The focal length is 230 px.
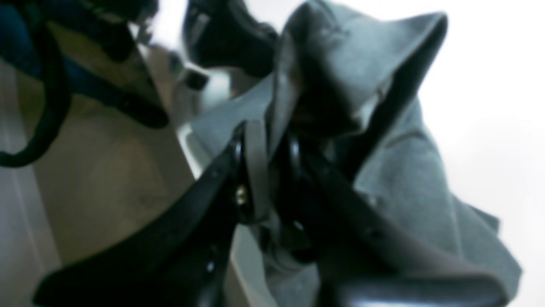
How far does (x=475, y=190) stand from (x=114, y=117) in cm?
121.6

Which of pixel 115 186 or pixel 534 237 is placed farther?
pixel 115 186

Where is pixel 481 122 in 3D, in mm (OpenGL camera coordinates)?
(162, 24, -178)

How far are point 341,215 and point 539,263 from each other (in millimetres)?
219

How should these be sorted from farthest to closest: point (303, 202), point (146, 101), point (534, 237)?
point (146, 101), point (534, 237), point (303, 202)

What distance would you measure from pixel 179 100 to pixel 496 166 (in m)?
0.267

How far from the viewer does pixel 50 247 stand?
1.022m

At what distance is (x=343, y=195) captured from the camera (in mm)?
71

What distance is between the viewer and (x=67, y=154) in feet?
3.445

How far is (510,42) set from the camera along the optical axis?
0.586 ft

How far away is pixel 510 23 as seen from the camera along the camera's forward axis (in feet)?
0.588

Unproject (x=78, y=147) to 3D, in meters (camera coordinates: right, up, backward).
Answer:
(-0.873, 0.030, -1.043)

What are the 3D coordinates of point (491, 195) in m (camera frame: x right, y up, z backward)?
(0.166, -0.032, -0.175)

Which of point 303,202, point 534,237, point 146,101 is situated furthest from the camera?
point 146,101

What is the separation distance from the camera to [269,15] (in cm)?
20.3

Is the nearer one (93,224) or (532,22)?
(532,22)

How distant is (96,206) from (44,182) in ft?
0.956

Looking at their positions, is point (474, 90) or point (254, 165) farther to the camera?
point (474, 90)

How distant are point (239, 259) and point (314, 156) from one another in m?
0.142

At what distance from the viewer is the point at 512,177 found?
0.571 feet

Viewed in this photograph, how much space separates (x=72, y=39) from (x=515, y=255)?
1.544 metres

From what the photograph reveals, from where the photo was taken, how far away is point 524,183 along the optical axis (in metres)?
0.173

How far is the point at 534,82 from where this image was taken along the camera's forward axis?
17.5 cm
